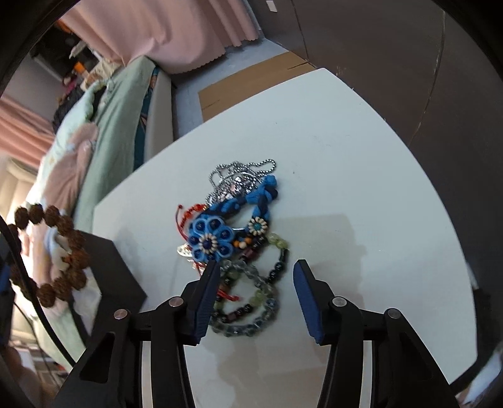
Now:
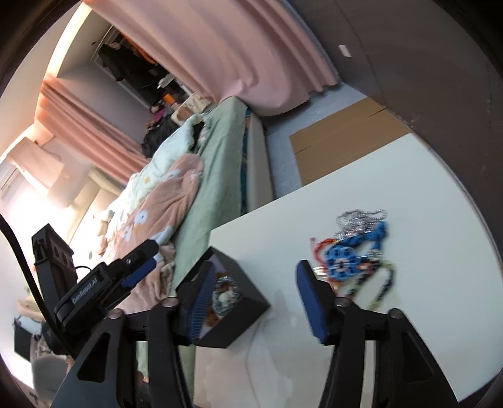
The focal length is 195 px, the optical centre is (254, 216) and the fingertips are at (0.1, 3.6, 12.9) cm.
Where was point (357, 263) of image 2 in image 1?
[231, 239]
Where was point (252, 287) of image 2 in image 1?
[125, 275]
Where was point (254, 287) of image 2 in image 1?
[128, 275]
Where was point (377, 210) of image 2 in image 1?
[264, 160]
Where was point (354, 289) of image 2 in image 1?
[231, 276]
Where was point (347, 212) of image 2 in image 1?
[223, 166]
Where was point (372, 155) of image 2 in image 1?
[268, 91]
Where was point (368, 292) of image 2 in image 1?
[253, 280]
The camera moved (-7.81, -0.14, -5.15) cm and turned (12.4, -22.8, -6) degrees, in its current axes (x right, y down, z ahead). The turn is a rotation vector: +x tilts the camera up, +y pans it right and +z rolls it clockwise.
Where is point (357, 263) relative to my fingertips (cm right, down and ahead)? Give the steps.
Same point in image 1: (231, 239)
Lens distortion: too large to triangulate
Depth ≈ 19.1 cm
Right of the camera ≈ 11.5 cm
Down from the camera ≈ 5.2 cm
From the fingertips = (right, down, depth) − fingertips = (11.5, 5.2, 19.1) − (0.1, 3.6, 12.9) = (11.4, 1.6, 6.2) cm
Would the fingertips close on that exact spot? no
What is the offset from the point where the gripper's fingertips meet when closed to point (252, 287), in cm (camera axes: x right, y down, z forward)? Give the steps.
Same point in image 1: (125, 275)
Lens distortion: too large to triangulate
Depth ≈ 25.8 cm
Right of the camera ≈ -0.2 cm
Down from the camera ≈ 9.9 cm
From the fingertips = (right, down, depth) − fingertips = (-0.2, 9.9, 25.8) − (0.1, 3.6, 12.9) = (-0.3, 6.3, 12.9) cm
Would the fingertips close on that exact spot? no
